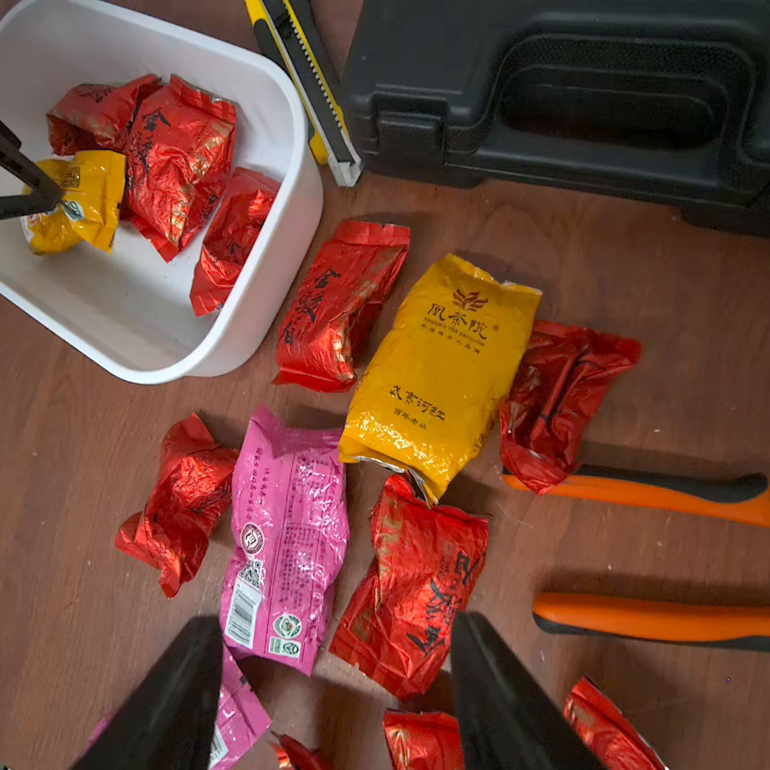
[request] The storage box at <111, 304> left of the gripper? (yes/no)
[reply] Yes.
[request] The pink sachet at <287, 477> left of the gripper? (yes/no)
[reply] Yes.
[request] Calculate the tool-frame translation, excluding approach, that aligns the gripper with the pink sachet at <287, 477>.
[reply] Left by 2.8 centimeters; down by 4.8 centimeters.
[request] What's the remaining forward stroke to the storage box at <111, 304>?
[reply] 23.4 centimeters.
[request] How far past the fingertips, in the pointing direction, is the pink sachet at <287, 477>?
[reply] 11.8 centimeters.
